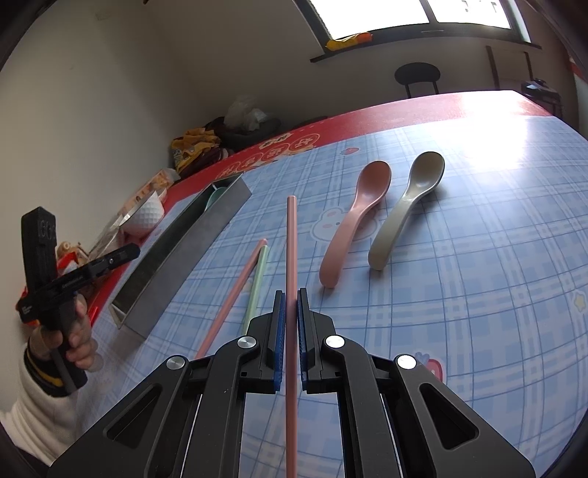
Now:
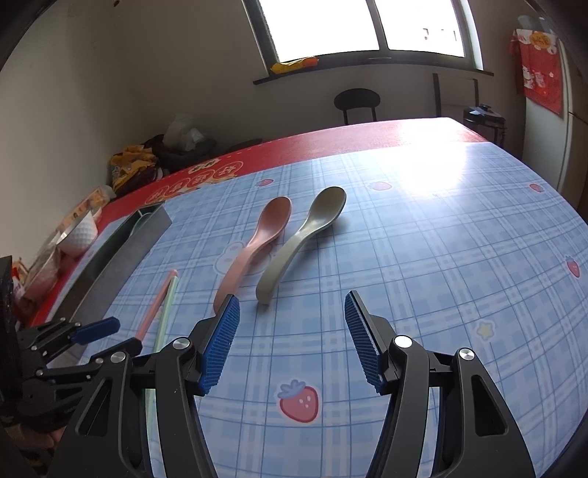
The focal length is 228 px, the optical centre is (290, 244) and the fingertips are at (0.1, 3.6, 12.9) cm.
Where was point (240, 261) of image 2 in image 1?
[348, 224]
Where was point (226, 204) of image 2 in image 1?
[313, 172]
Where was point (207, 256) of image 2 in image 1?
[301, 223]
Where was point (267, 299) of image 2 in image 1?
[382, 264]
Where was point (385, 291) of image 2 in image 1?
[498, 257]
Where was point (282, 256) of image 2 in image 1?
[393, 219]
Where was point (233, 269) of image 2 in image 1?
[340, 233]
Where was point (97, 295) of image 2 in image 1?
[170, 270]
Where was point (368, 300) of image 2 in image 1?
[484, 266]
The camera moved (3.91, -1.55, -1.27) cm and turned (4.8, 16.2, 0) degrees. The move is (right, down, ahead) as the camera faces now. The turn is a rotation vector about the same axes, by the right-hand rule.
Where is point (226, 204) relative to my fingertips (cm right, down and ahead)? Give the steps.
Match in image 1: (313, 172)
Lens distortion: too large to triangulate
Depth by eye ~ 33.4 cm
Right of the camera ~ -9.6 cm
Down from the camera ~ -6.1 cm
Offset = (right, down, depth) - fingertips = (-9.6, -6.1, 33.4) - (0.1, 3.6, 12.9) = (-9.7, -9.7, 20.5) cm
If I closed now, would that point be between the fingertips? no
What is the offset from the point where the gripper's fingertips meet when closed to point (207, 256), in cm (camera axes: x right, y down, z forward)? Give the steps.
Match in image 1: (301, 223)
Lens distortion: too large to triangulate
Depth by eye ~ 25.0 cm
Right of the camera ~ -9.6 cm
Down from the camera ~ 1.3 cm
Offset = (right, down, depth) - fingertips = (-9.6, 1.3, 25.0) - (0.1, 3.6, 12.9) = (-9.7, -2.3, 12.1) cm
If I closed now, would that point be between the fingertips? no
